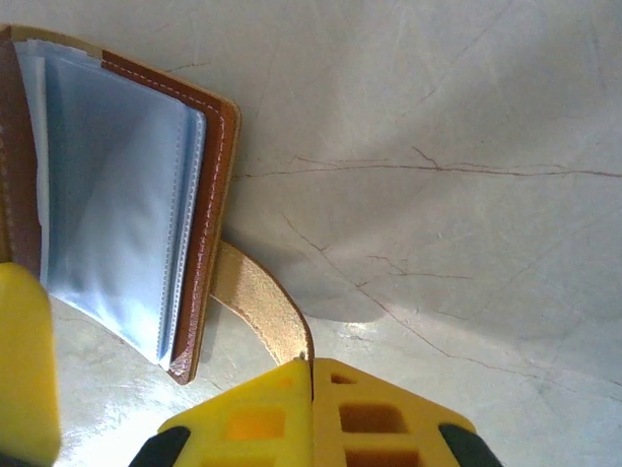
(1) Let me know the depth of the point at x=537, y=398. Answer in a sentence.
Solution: In this image, the depth of the point at x=537, y=398 is roughly 0.102 m.
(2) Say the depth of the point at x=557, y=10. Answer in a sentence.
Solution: The range from the camera to the point at x=557, y=10 is 0.078 m.
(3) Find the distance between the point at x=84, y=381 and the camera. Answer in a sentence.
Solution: Relative to the camera, the point at x=84, y=381 sits at a depth of 0.194 m.
